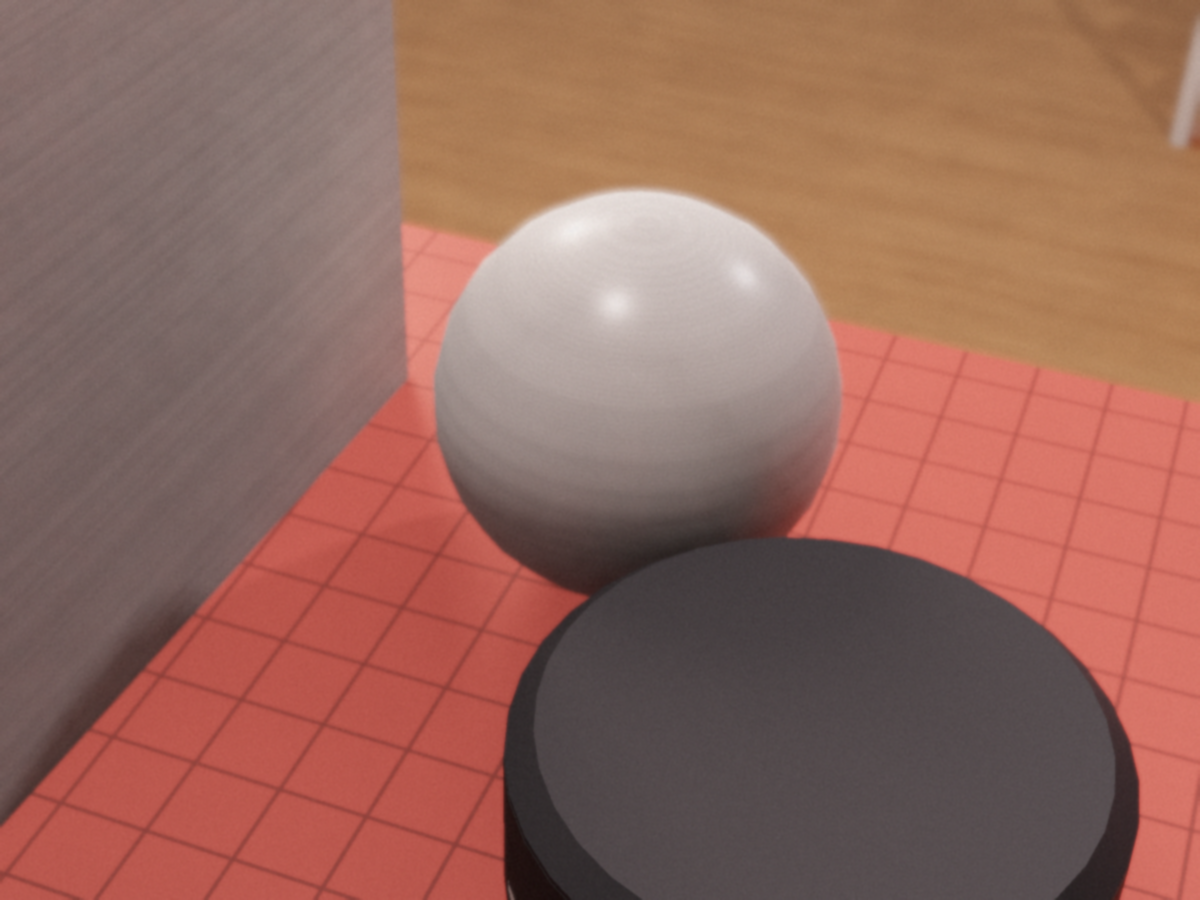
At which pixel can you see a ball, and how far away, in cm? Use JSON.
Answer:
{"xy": [635, 388], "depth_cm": 28.6}

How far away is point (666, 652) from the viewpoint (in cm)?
27.0

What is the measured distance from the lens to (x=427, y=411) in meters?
0.370

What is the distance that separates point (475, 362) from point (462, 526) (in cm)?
5.4

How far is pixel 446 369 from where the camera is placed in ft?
1.001

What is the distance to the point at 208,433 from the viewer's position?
0.312 m

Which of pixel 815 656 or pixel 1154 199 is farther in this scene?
pixel 1154 199

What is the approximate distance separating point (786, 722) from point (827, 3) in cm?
213.3

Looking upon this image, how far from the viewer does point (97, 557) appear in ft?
0.957

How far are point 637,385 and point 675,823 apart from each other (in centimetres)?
6.9

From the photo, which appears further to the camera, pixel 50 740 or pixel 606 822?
pixel 50 740

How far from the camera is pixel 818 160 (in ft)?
6.596

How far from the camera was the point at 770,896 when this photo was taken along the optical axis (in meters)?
0.237

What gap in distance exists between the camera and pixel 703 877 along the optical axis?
239mm

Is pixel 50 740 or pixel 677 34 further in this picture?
pixel 677 34

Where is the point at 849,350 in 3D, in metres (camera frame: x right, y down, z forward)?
(0.050, -0.020, 0.389)

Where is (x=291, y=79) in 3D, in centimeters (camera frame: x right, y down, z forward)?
(-4.8, -5.8, 30.6)

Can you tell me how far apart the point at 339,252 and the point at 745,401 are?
0.086 meters
